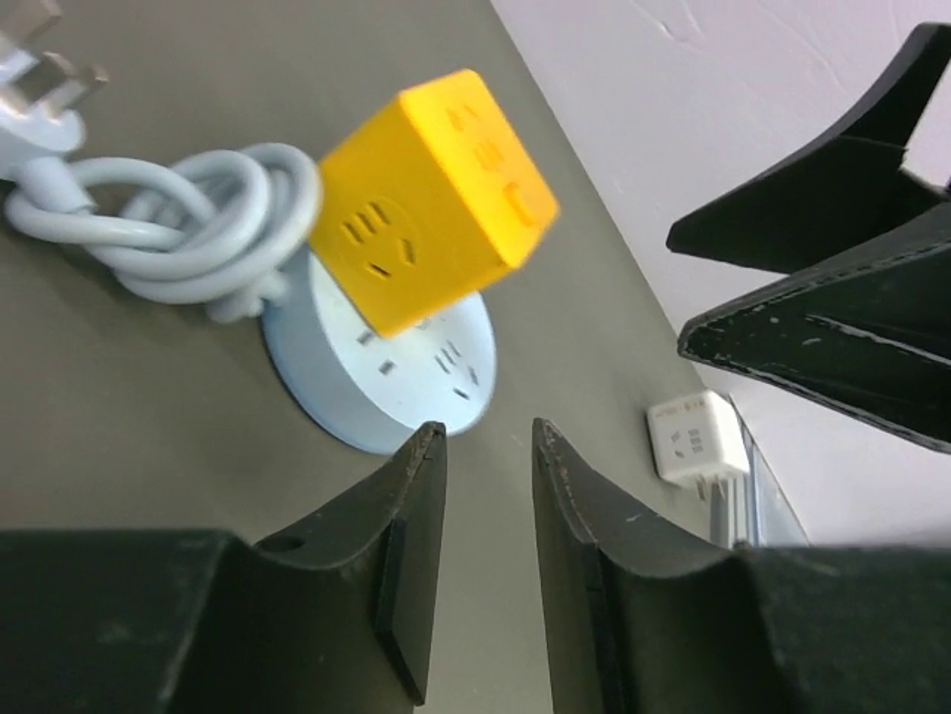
Q1. Taking the white adapter at (694, 430) as the starting point, is the yellow cube at (440, 204) up or down in the frame?
A1. up

Q2. In the image, does the white adapter at (694, 430) appear to the left of the gripper?
A2. No.

Q3. Imagine the robot picked up the white corded plug at (213, 226) and placed it at the white adapter at (694, 430). Would it have moved the object closer to the camera or farther from the camera?
A3. farther

Q4. Toward which side of the frame must the white corded plug at (213, 226) be moved to get to the yellow cube at (440, 204)? Say left or right.
A4. right

Q5. The white adapter at (694, 430) is fixed. To meet it, should the yellow cube at (440, 204) go farther from the camera or closer to the camera? Reply with one of those two words.
A5. farther

